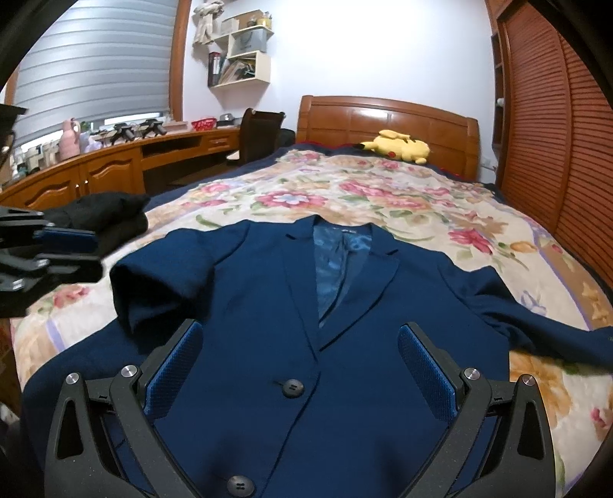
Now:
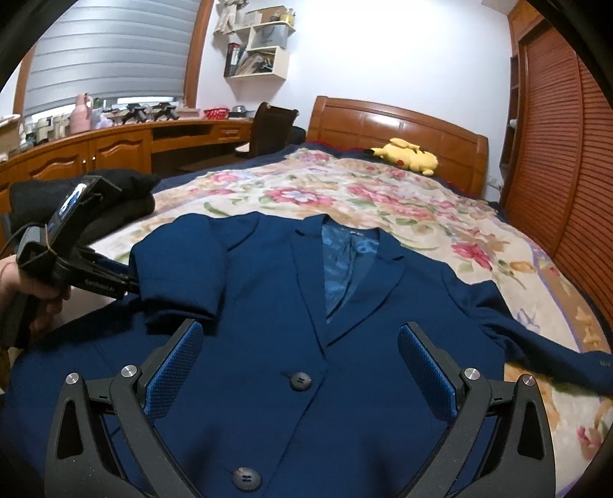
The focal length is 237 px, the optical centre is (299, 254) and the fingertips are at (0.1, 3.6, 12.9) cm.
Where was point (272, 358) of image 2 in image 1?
[264, 367]
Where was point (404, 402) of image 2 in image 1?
[401, 402]
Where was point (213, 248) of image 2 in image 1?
[200, 262]
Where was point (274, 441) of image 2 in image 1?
[267, 448]
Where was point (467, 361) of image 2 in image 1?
[467, 356]
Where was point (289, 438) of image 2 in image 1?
[282, 445]
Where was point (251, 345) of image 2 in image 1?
[242, 355]
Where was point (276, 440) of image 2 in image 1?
[269, 447]
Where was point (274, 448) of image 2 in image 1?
[267, 455]
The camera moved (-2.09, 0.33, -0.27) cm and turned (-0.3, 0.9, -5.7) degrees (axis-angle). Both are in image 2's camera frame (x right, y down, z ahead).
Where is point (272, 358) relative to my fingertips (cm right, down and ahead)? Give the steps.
In image 1: (264, 367)
Lens distortion: too large to triangulate
Depth by eye ≈ 20.3 cm
Right of the camera ≈ -2.5 cm
Down from the camera ≈ 9.7 cm
Offset = (right, down, depth) − fingertips = (-2.5, 9.7, 20.3) − (0.1, 3.6, 12.9) = (-2.6, 6.1, 7.4) cm
Between the fingers? no
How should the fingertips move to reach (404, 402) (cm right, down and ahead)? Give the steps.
In image 1: (401, 402)
Lens distortion: too large to triangulate
Depth by eye ≈ 16.3 cm
Right of the camera ≈ 9.3 cm
Down from the camera ≈ 13.0 cm
Offset = (right, down, depth) − fingertips = (9.3, 13.0, 16.3) − (0.1, 3.6, 12.9) = (9.2, 9.4, 3.4) cm
Between the fingers? no
